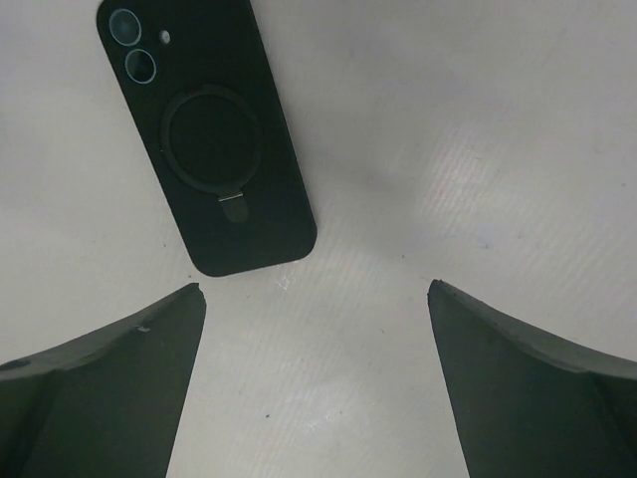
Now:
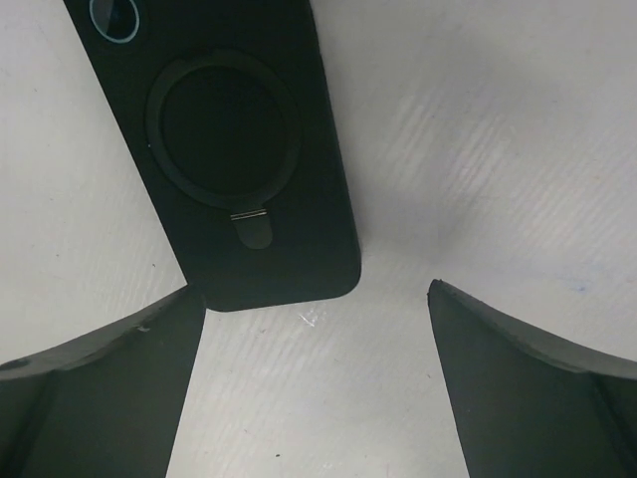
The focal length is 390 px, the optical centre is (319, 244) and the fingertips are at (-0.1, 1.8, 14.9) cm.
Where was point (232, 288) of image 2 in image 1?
[221, 256]
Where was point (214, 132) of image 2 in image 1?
[205, 139]
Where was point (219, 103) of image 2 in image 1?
[208, 118]
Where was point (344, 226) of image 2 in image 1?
[300, 201]
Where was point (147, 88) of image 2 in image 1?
[160, 111]
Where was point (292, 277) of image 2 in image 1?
[265, 244]
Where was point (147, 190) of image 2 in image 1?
[160, 184]
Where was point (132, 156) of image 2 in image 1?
[150, 158]
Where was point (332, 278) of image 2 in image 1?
[295, 243]
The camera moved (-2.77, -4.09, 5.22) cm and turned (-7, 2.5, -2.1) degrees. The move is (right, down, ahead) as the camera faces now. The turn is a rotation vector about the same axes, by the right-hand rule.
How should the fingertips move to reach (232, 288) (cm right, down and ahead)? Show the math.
Match in image 1: (221, 256)
Lens distortion: small
Corrected for the turn = (221, 256) rotated by (7, -2.5, 2.1) degrees = (203, 204)
Shift in y = 204 - 288 = -84 px
Pixels from centre = 204 - 244 = -40 px
Depth = (focal length × move down - pixels from centre × move ahead) / shift = (390 × (-4.09) - (-40) × 5.22) / (-84) = (-1595.1 - (-208.8)) / (-84) = -1386.3 / (-84) = 16.5 cm
Right of the camera = (x - centre x) × depth / focal length = (232 - 319) × 16.5 / 390 = -3.7 cm
Down from the camera = (y - centre y) × depth / focal length = (288 - 244) × 16.5 / 390 = 1.9 cm
Offset = (right, down, depth) - fingertips = (-3.7, 1.9, 16.5) - (-0.1, 1.8, 14.9) = (-3.6, 0.1, 1.6) cm
Between the fingers? maybe
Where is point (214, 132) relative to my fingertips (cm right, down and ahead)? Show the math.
Match in image 1: (205, 139)
Lens distortion: small
Corrected for the turn = (205, 139) rotated by (7, -2.5, 2.1) degrees = (186, 79)
Shift in y = 79 - 132 = -53 px
Pixels from centre = 79 - 244 = -165 px
Depth = (focal length × move down - pixels from centre × move ahead) / shift = (390 × (-4.09) - (-165) × 5.22) / (-53) = (-1595.1 - (-861.3)) / (-53) = -733.8 / (-53) = 13.8 cm
Right of the camera = (x - centre x) × depth / focal length = (214 - 319) × 13.8 / 390 = -3.7 cm
Down from the camera = (y - centre y) × depth / focal length = (132 - 244) × 13.8 / 390 = -4.0 cm
Offset = (right, down, depth) - fingertips = (-3.7, -4.0, 13.8) - (-0.1, 1.8, 14.9) = (-3.6, -5.8, -1.1) cm
Between the fingers? no
